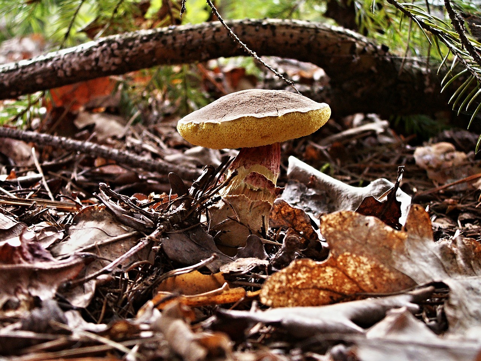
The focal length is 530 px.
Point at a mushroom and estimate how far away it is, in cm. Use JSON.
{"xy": [255, 152], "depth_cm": 24.1}
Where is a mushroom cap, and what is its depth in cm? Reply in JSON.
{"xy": [253, 119], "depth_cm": 20.8}
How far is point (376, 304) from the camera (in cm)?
17.2
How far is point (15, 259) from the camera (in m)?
0.183
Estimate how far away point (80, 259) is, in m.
0.189
